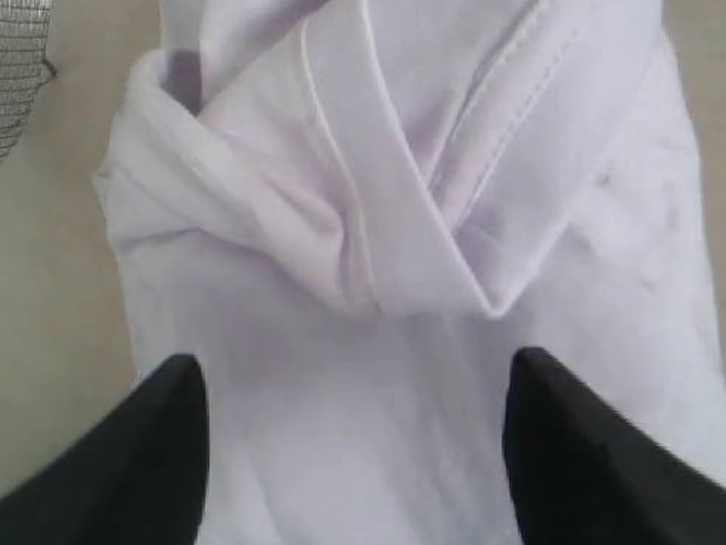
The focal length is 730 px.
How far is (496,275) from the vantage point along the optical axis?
0.448ft

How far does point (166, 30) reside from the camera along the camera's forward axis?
0.288 meters

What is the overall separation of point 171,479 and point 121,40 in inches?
10.55

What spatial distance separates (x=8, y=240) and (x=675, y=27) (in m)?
0.381

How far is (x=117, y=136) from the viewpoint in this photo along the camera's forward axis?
0.619 feet

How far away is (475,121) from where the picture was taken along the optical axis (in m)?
0.132

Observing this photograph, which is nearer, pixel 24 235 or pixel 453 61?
pixel 453 61

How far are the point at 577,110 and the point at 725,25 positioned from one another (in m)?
0.048

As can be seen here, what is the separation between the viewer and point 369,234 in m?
0.141

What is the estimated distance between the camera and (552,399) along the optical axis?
3.97 inches

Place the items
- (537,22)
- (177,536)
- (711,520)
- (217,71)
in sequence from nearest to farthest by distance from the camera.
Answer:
(711,520), (177,536), (537,22), (217,71)

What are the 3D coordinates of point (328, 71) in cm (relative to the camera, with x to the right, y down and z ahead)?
(-0.7, -4.0, 14.2)

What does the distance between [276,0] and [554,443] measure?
0.394ft

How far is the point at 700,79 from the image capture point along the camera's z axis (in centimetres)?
15.8

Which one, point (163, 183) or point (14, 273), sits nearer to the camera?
point (163, 183)

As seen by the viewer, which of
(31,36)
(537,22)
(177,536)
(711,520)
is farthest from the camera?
(31,36)

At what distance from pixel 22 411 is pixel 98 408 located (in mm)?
93

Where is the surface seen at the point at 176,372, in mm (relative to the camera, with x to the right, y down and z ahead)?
(-27, 14, 106)

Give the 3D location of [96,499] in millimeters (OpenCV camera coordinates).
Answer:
(-27, 23, 75)

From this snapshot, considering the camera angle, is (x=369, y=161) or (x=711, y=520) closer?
(x=711, y=520)

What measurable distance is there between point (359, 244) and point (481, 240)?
24mm

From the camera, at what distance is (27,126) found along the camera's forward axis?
389 millimetres

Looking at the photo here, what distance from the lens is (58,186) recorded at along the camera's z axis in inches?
14.66
